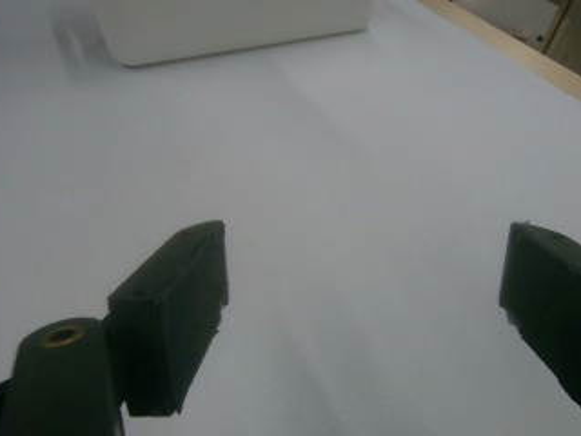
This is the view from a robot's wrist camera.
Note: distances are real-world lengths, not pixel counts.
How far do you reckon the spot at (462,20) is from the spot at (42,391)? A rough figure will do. 61 centimetres
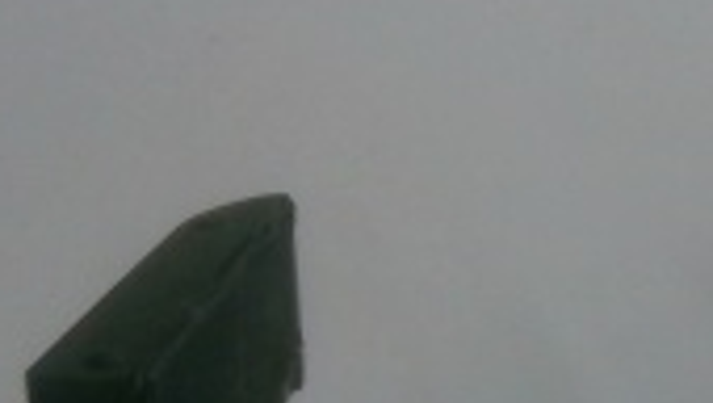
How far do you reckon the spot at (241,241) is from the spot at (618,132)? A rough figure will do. 18 centimetres
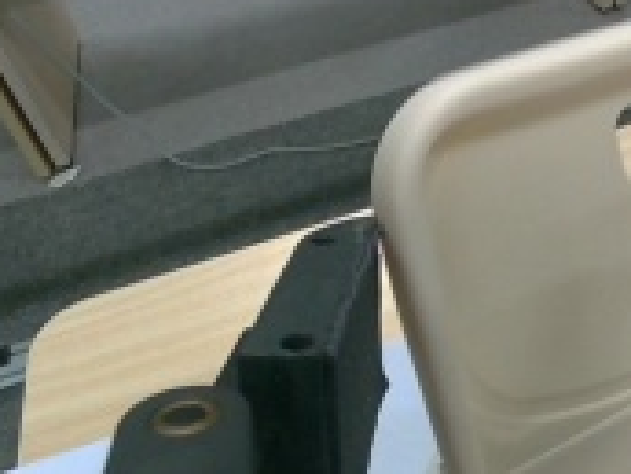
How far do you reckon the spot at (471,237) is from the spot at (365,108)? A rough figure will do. 150 centimetres
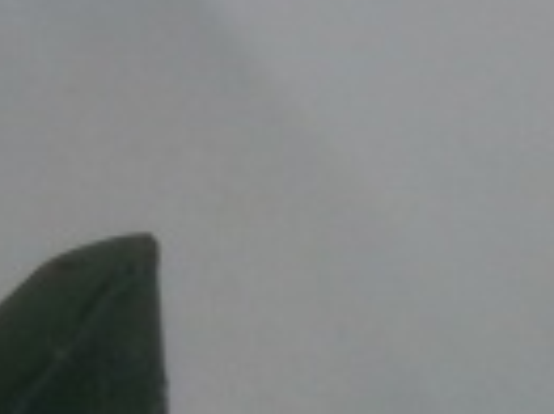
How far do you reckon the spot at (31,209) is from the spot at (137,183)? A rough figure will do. 3 centimetres
